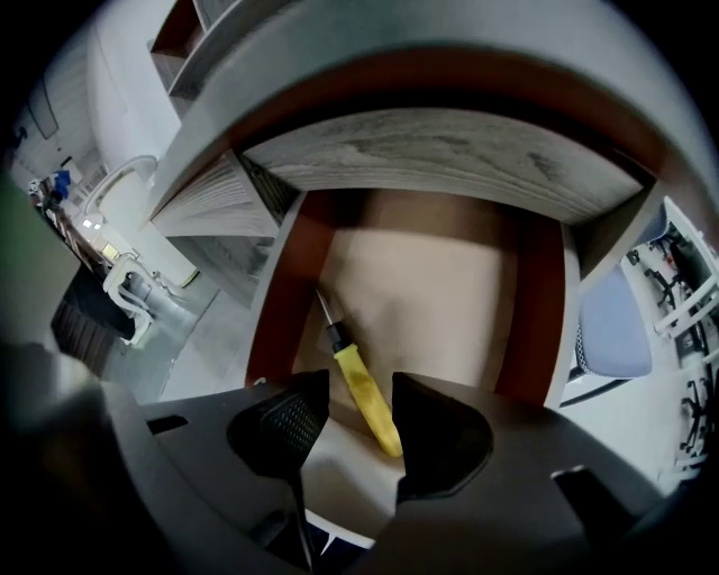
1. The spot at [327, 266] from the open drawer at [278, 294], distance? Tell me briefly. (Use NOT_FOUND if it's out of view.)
Close to 66 mm.
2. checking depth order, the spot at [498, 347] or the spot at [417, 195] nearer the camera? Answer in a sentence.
The spot at [498, 347] is nearer the lens.
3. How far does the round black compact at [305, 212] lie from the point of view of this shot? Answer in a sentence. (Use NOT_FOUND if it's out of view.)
NOT_FOUND
